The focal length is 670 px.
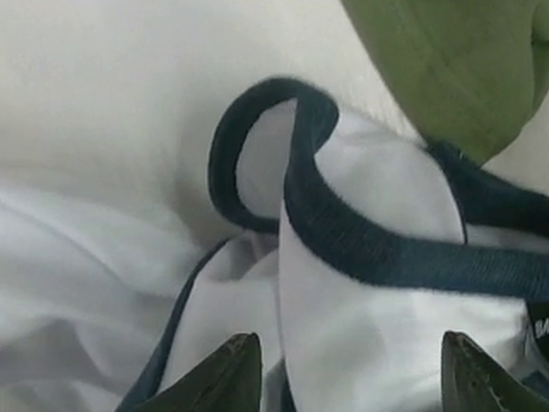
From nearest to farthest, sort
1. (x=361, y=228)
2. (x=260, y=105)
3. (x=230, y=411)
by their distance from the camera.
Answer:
(x=230, y=411) → (x=361, y=228) → (x=260, y=105)

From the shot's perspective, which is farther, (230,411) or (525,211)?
(525,211)

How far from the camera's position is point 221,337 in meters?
0.16

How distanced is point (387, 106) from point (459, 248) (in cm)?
7.7

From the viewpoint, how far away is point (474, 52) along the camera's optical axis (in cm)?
21.5

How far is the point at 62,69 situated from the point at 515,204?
0.481 feet

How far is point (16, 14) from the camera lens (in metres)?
0.21

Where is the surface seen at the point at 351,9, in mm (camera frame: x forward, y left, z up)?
(225, -26, 64)

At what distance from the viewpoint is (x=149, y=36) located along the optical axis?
0.705 feet

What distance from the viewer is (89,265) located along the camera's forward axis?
16.0cm

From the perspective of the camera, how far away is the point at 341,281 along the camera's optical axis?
159mm

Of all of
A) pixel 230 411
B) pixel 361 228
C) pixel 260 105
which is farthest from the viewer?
pixel 260 105

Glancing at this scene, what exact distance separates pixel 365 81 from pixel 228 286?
3.98 inches

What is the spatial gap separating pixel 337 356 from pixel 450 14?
0.12m

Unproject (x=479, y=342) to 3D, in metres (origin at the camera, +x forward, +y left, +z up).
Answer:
(0.172, -0.055, -0.037)

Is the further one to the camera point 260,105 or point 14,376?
point 260,105

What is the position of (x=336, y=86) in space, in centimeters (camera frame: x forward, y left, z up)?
(22.6, -2.1, 4.0)

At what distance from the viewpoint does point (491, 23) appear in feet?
0.69

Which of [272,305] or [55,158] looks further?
[55,158]

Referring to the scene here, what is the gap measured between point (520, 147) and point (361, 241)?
111mm

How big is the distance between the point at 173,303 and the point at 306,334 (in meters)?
0.04

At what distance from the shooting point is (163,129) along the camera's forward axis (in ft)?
0.71

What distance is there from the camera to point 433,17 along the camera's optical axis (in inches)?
8.73
